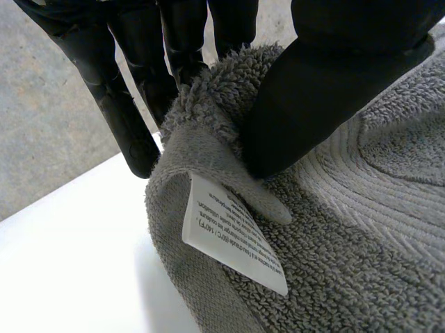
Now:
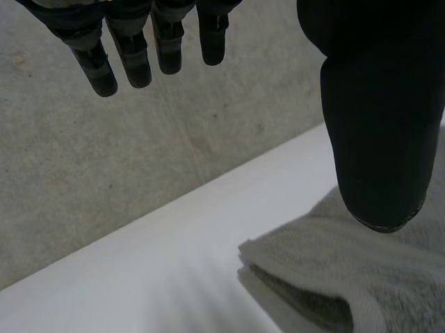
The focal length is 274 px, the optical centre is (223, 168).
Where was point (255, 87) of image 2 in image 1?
out of view
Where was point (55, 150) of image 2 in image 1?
[23, 48]
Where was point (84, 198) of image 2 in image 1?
[72, 114]
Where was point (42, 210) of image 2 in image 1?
[19, 130]
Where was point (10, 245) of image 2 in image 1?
out of view
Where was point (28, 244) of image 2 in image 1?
[9, 173]
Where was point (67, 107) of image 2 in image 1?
out of view
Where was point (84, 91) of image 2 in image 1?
out of view
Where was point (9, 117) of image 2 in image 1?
out of view
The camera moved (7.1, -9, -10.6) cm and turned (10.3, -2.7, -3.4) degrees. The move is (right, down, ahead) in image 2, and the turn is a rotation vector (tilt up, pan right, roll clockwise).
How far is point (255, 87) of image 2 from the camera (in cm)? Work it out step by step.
Same point in image 1: out of view, so can't triangulate
Depth ≈ 75.3 cm
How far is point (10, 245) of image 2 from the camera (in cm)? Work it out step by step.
Same point in image 1: out of view, so can't triangulate
Depth ≈ 56.2 cm
